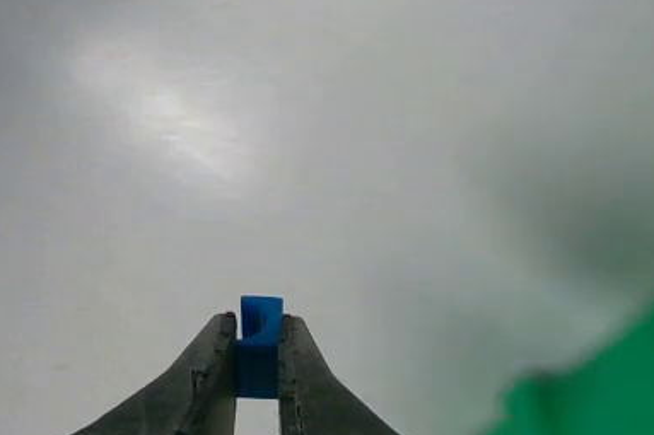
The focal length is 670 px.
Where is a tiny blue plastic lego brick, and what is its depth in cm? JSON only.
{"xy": [262, 311], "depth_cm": 14.4}
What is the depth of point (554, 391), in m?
0.27
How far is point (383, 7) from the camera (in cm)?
25.1
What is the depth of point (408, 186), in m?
0.27
